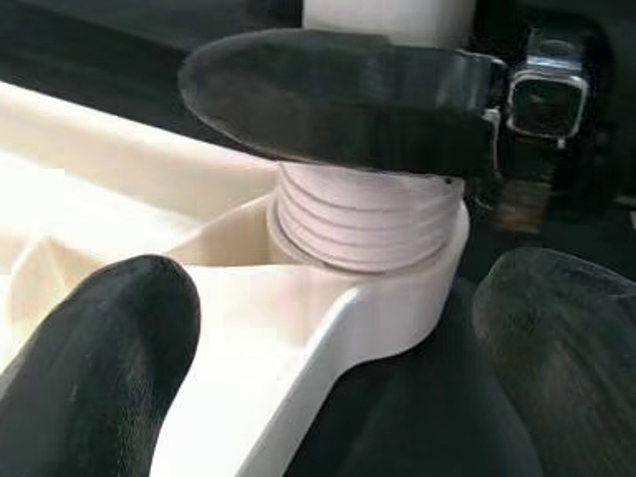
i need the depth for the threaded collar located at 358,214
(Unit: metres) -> 0.161 m.
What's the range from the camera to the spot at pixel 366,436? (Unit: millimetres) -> 178 mm.
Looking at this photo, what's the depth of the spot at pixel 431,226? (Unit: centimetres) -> 16.8 cm.
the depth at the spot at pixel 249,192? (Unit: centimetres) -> 19.8 cm.
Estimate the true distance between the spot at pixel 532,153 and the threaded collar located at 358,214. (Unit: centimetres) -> 5.1 cm.
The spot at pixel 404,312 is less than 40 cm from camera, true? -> Yes.
